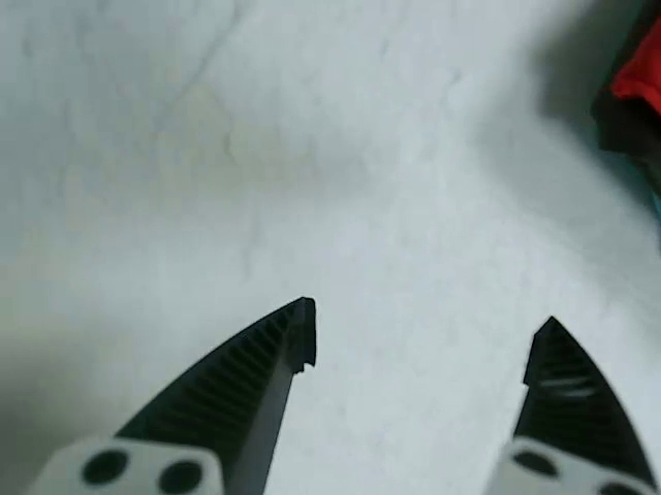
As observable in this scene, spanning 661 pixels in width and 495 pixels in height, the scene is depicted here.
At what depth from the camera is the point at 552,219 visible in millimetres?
207

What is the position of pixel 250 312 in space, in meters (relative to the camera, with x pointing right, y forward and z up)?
(-0.036, 0.188, -0.026)

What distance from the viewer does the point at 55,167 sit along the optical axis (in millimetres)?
175

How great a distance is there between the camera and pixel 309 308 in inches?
4.99

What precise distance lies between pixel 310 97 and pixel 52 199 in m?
0.11

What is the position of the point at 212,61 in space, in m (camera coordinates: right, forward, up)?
(-0.050, 0.183, 0.073)

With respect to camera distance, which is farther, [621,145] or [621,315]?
[621,315]

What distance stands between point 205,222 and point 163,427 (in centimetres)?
11.1

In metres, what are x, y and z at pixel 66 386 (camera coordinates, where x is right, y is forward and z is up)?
(-0.104, 0.178, -0.053)

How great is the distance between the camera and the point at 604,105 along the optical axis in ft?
0.57

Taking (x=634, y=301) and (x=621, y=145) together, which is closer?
(x=621, y=145)

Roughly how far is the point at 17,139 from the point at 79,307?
67mm

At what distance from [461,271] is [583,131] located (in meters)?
0.08

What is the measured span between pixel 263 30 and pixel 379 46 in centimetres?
4.7

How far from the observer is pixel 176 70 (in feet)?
0.59

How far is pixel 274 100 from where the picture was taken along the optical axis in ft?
0.61

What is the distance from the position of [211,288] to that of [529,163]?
0.14 m

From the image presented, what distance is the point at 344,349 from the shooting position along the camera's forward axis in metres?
0.19

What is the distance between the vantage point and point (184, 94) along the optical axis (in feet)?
0.60

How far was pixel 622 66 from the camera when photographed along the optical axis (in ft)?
0.55
